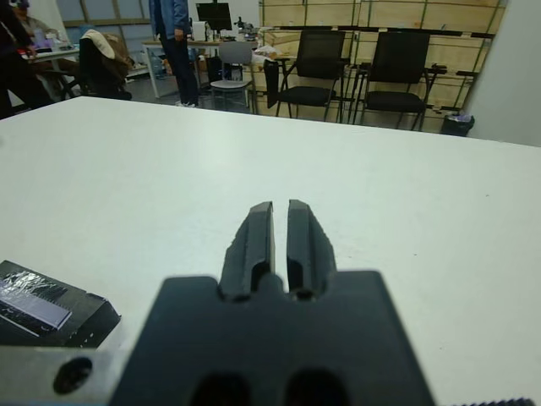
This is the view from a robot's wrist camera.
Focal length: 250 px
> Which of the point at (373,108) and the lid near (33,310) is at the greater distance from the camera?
The point at (373,108)
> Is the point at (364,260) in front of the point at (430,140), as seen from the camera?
Yes
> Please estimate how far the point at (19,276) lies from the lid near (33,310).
~4.9 cm
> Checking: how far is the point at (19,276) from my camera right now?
~19.3 cm
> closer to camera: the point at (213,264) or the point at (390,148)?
The point at (213,264)
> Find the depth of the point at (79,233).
~27.2 cm
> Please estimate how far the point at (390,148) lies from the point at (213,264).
~38.2 cm
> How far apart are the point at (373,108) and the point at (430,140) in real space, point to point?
~169.2 cm
